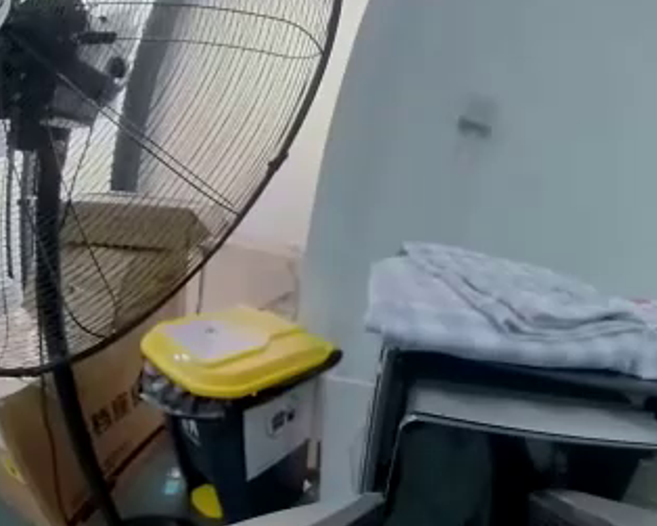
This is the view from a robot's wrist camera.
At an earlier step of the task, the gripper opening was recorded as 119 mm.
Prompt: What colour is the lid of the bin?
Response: The lid of the bin is yellow.

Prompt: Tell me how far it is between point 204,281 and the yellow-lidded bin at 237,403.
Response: 25.3 inches

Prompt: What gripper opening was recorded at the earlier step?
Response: 119 mm

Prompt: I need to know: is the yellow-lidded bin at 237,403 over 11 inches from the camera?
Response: yes

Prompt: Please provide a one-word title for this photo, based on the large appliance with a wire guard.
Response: Fan

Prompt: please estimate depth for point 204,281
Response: 46.5 inches

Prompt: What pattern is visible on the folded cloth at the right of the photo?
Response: The folded cloth has a pale checked pattern.

